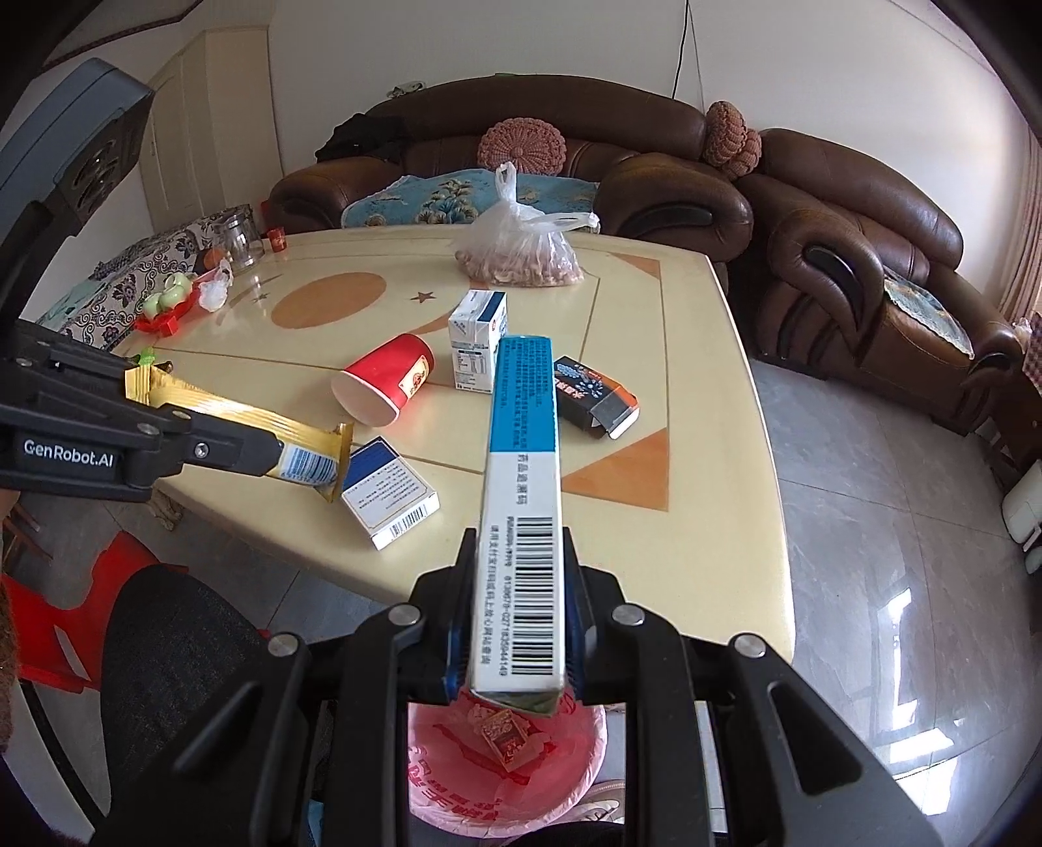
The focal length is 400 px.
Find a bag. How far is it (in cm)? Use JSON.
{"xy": [515, 245], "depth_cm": 54.3}
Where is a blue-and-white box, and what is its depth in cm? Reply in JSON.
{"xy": [389, 498], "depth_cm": 28.8}
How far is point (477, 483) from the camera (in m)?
0.327
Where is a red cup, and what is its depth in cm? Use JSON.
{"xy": [374, 389], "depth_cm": 33.1}
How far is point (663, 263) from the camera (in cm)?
66.3
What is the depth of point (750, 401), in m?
0.397
